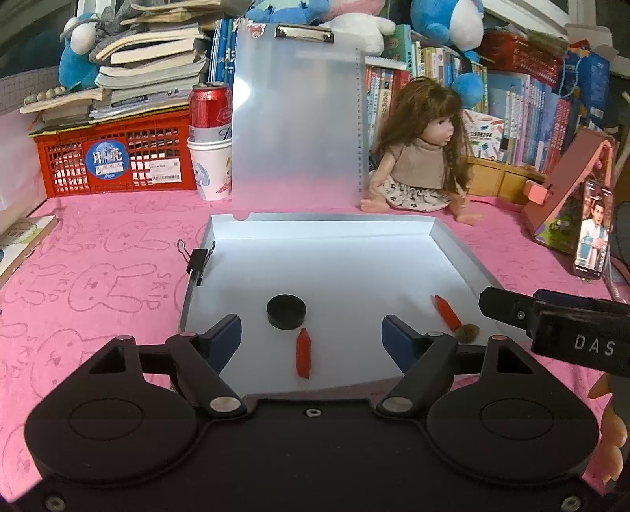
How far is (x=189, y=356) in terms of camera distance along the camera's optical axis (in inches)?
3.14

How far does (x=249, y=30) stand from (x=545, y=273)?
61.2cm

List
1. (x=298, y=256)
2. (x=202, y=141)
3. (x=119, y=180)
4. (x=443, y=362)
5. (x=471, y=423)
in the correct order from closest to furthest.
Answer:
1. (x=471, y=423)
2. (x=443, y=362)
3. (x=298, y=256)
4. (x=202, y=141)
5. (x=119, y=180)

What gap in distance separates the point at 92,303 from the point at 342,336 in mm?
253

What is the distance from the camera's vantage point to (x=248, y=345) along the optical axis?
224mm

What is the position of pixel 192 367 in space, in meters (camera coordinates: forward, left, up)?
(0.074, 0.034, -0.034)

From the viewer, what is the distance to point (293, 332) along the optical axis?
0.241 metres

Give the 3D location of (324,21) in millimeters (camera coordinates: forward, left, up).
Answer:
(476, -23, 469)

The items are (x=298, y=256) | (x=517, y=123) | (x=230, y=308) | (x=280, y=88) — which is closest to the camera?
(x=230, y=308)

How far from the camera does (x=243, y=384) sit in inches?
7.68

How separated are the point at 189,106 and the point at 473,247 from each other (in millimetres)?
468

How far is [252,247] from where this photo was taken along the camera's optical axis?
33.7 centimetres

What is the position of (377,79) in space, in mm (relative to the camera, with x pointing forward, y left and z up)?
(466, -118, 307)

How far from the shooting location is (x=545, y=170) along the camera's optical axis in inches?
23.33

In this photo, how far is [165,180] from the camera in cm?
47.1

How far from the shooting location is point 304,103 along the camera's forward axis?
0.435m

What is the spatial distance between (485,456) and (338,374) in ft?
0.600

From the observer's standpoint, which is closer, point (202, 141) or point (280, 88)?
point (202, 141)

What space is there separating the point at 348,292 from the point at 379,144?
30.4 centimetres

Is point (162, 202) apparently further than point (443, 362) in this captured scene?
Yes

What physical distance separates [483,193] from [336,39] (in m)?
0.444

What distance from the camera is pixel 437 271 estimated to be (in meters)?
0.328

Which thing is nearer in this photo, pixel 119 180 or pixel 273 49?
pixel 273 49
